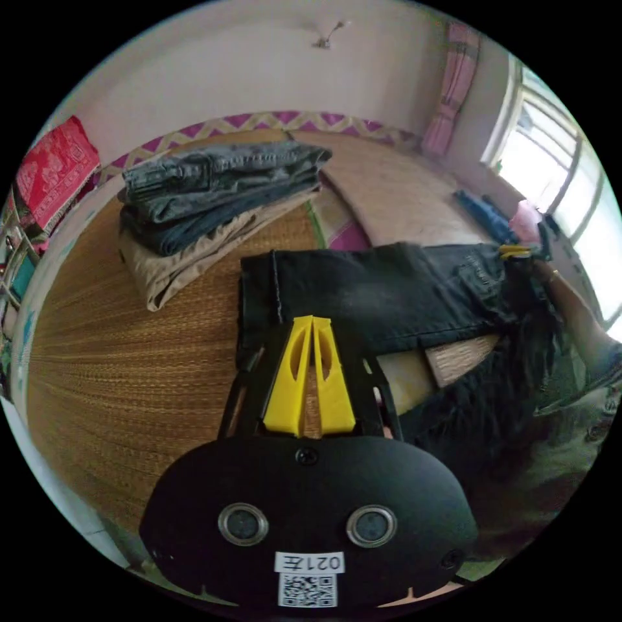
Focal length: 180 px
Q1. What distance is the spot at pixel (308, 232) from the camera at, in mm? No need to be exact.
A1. 284

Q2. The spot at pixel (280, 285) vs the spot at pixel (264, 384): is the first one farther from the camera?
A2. Yes

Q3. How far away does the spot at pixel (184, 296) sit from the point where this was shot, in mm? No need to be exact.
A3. 209

